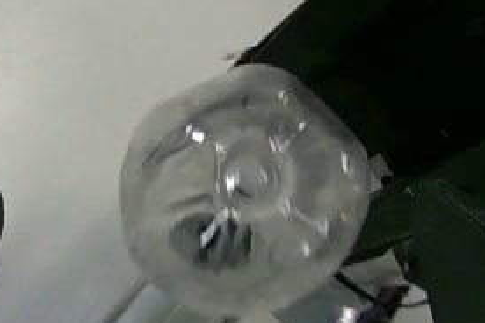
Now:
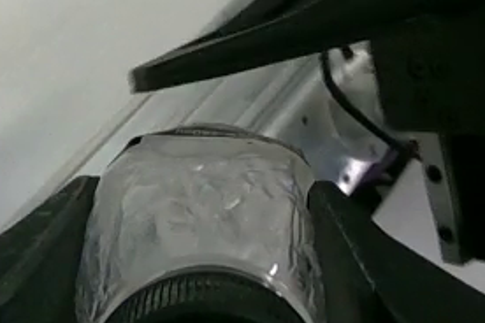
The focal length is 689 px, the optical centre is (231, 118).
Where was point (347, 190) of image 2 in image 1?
out of view
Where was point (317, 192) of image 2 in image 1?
on the gripper
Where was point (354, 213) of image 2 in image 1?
on the gripper
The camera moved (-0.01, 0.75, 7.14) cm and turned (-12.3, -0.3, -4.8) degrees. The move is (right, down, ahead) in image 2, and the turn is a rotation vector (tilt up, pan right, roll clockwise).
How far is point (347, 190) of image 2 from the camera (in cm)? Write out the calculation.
Same point in image 1: out of view, so can't triangulate
Depth ≈ 52.1 cm
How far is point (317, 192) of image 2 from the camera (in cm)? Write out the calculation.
Same point in image 1: it moves with the camera, so can't triangulate
Depth ≈ 13.2 cm
